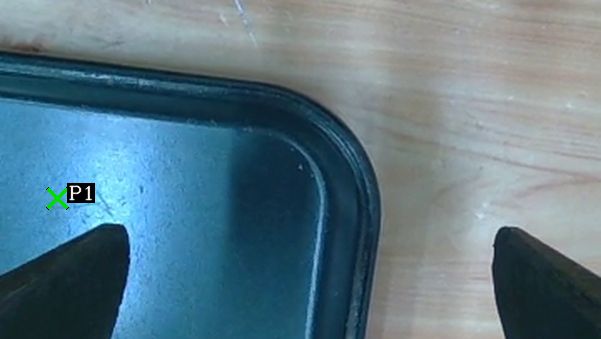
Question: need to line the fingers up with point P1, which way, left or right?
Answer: Left

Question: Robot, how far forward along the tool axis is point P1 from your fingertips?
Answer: 4.3 cm

